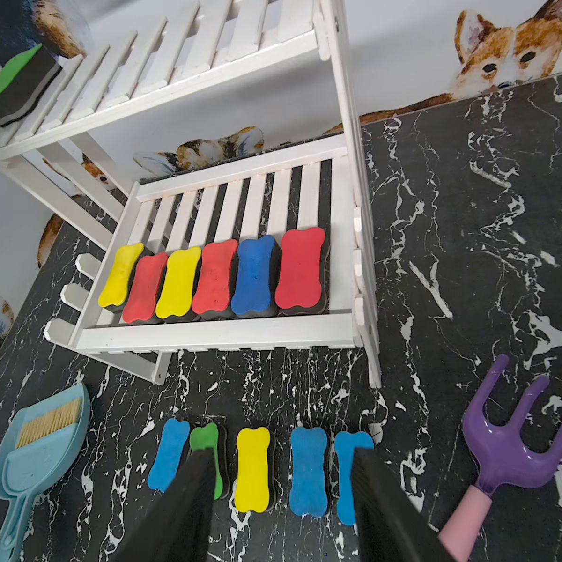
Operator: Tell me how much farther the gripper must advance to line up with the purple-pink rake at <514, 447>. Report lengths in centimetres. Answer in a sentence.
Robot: To be level with the purple-pink rake at <514, 447>, the gripper must still advance 12.1 centimetres.
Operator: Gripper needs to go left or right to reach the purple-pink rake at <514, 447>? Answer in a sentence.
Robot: For alignment with the purple-pink rake at <514, 447>, the direction of travel is right.
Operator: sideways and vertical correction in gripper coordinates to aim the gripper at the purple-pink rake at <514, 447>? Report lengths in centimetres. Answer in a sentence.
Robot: The sideways and vertical offset from the gripper's axis to the purple-pink rake at <514, 447> is 19.6 centimetres to the right and 14.8 centimetres down.
